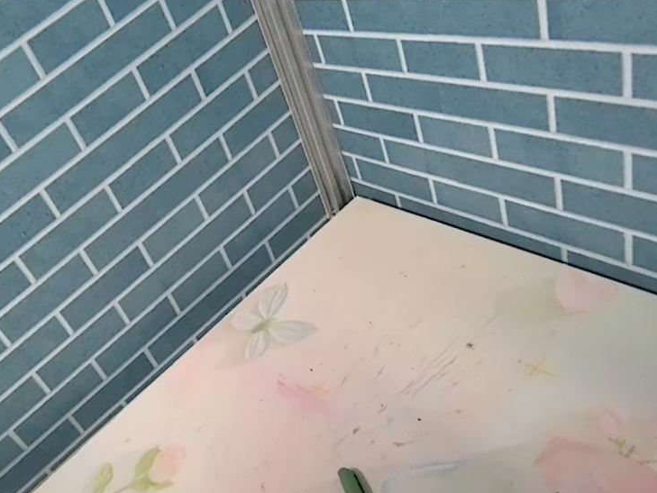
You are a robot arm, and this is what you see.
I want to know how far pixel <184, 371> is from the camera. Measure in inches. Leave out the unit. 27.8
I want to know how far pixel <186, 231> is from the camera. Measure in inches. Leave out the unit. 29.8
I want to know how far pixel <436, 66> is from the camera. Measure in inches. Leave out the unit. 25.5
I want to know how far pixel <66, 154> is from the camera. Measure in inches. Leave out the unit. 24.4
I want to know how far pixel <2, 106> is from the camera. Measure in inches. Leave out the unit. 22.2
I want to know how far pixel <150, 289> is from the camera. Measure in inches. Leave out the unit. 29.2
